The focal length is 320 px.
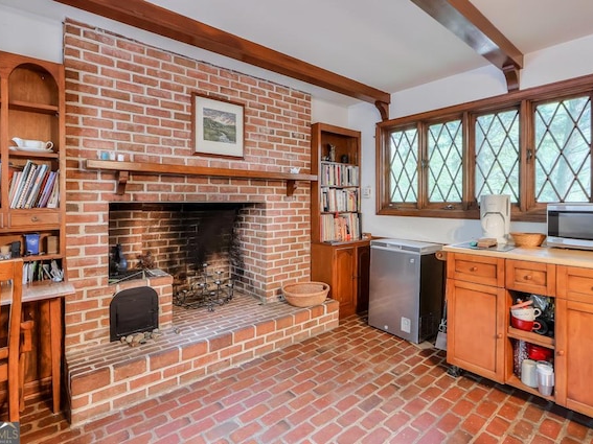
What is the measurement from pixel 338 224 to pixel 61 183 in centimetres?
246

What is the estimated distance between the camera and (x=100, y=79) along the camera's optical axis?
2.06m

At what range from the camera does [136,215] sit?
106 inches

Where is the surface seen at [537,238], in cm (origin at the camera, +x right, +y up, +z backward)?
(167, -12, -228)

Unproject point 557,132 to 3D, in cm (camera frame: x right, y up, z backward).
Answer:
(194, 67, -245)

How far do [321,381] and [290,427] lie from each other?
0.48m

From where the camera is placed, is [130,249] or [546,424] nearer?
[546,424]

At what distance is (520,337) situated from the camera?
6.47 ft

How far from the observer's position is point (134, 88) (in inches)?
86.7

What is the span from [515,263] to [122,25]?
2843mm

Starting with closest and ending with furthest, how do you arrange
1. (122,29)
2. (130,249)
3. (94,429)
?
(94,429), (122,29), (130,249)

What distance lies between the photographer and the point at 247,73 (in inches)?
110

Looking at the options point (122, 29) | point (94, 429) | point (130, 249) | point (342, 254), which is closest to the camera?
point (94, 429)

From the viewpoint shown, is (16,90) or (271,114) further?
(271,114)

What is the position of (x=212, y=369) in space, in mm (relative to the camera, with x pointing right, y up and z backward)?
(-586, -1031, -2232)

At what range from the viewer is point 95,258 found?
2069mm

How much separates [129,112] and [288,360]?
2116 millimetres

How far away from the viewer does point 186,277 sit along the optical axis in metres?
3.05

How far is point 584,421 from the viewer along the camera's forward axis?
5.87 feet

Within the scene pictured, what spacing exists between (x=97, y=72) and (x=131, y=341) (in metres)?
1.77

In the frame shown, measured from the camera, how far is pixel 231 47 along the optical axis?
2.19m

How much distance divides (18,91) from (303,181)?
2259 millimetres

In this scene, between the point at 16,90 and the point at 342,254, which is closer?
the point at 16,90
